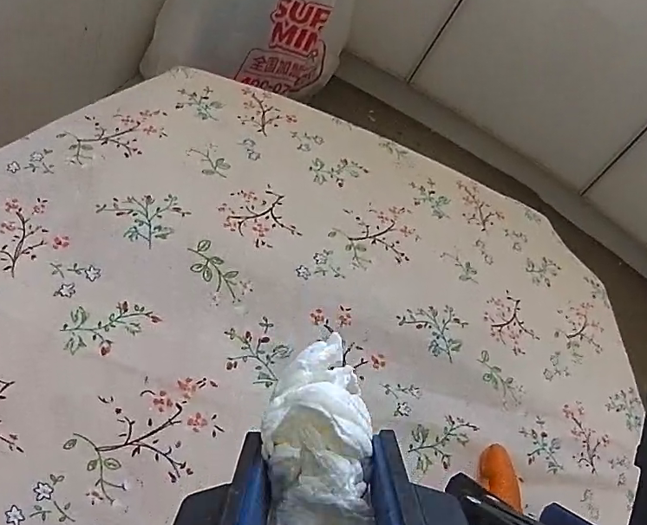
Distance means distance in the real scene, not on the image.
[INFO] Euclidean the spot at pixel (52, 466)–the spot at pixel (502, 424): 10.7 inches
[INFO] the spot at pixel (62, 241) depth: 11.2 inches
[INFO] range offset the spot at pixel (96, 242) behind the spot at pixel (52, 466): 3.3 inches
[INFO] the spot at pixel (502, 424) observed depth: 12.9 inches
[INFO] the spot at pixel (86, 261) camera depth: 11.1 inches
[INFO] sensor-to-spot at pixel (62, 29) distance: 20.8 inches
